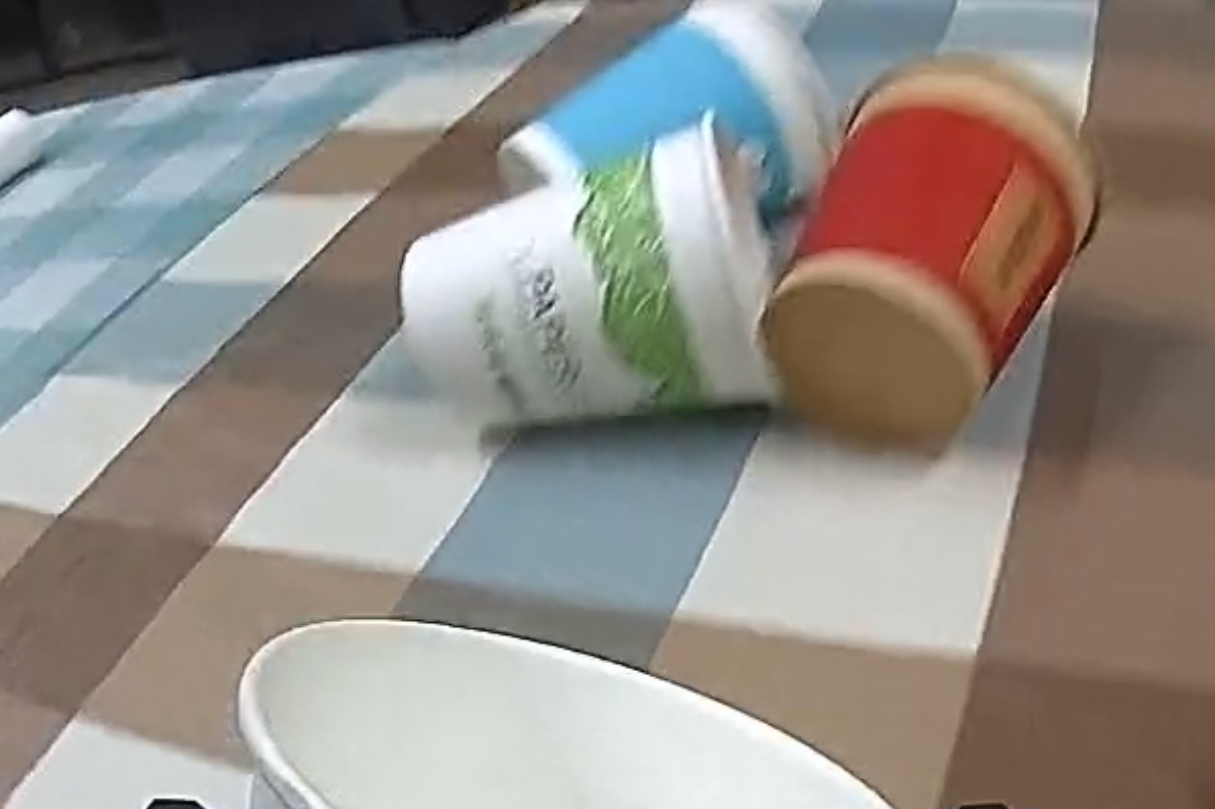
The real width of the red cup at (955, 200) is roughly 0.060 m.
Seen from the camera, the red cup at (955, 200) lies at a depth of 0.278 m.
